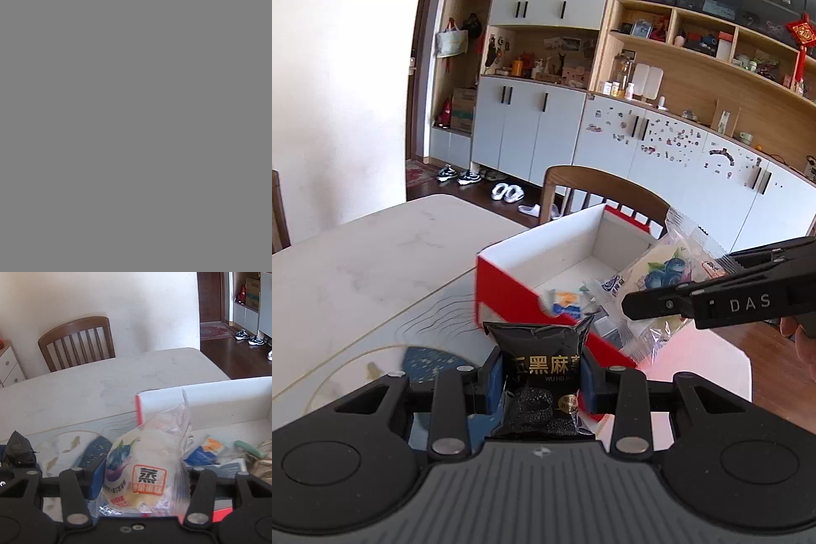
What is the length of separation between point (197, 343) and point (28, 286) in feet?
3.992

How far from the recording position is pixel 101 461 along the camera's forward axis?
121 mm

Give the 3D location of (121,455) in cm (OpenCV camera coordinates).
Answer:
(-0.8, 2.7, 11.4)

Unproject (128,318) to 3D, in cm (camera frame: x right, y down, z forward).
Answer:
(-4.7, -57.1, 121.5)

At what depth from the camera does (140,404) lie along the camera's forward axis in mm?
325

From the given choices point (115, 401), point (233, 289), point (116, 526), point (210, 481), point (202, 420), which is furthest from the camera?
point (233, 289)

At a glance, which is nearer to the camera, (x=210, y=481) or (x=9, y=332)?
(x=210, y=481)

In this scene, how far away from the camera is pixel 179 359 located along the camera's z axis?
2.029ft

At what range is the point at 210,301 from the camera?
2.689 metres

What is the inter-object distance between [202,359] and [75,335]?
887mm

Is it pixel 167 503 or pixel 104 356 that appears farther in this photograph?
pixel 104 356

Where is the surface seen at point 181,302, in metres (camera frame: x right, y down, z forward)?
(0.292, -0.685, 1.177)

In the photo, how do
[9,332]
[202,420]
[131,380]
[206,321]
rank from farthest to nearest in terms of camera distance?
1. [206,321]
2. [9,332]
3. [131,380]
4. [202,420]

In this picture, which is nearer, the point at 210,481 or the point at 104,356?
the point at 210,481

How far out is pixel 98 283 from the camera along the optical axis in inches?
40.91

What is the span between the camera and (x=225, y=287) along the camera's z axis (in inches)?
96.62

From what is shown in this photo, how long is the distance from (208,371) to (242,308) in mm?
2562

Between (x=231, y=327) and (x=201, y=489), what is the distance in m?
3.254

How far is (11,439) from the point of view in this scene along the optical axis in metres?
0.171

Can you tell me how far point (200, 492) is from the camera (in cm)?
7.2

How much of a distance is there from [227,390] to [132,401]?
23.7 cm

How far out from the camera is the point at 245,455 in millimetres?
295

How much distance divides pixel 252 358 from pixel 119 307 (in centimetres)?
166.6
